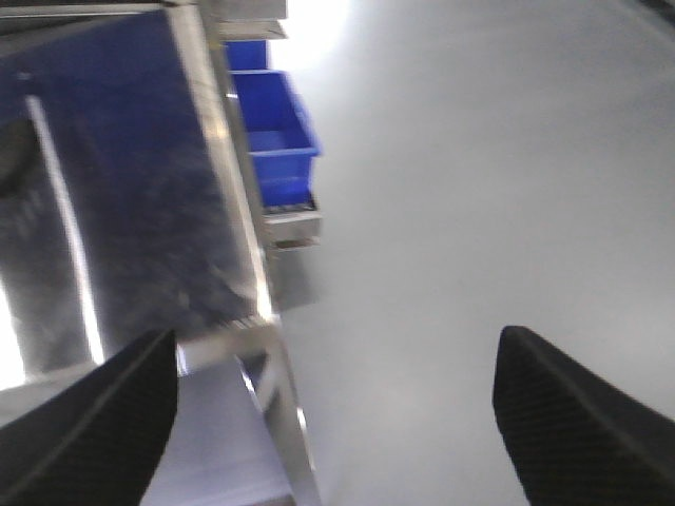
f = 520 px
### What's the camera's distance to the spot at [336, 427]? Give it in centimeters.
112.6

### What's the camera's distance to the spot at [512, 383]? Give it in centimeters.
11.3

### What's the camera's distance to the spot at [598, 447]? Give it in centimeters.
8.0

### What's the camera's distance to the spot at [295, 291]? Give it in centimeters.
133.9

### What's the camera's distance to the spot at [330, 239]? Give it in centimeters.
145.0

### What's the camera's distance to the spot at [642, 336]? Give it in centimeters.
127.0

